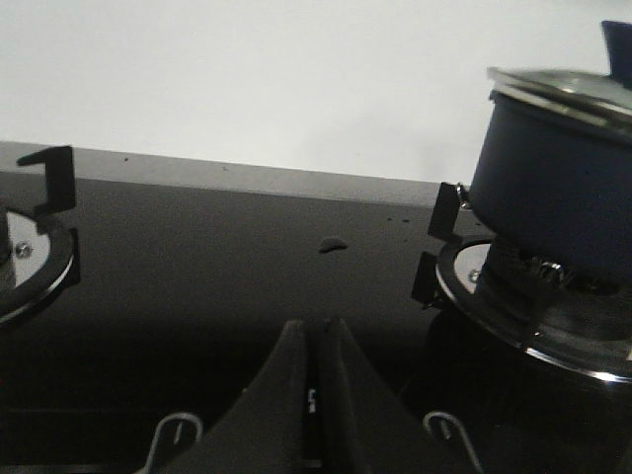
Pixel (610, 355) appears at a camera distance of 29.8 centimetres.
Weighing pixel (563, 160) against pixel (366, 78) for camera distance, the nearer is pixel (563, 160).
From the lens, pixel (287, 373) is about 8.7 centimetres away.
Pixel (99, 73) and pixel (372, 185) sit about 30.4 centimetres from each other.
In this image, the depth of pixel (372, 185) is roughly 55.0 centimetres.
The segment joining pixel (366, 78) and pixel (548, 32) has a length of 21.2 centimetres.
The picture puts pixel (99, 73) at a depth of 48.5 centimetres.
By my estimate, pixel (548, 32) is 55.0 centimetres from the camera.
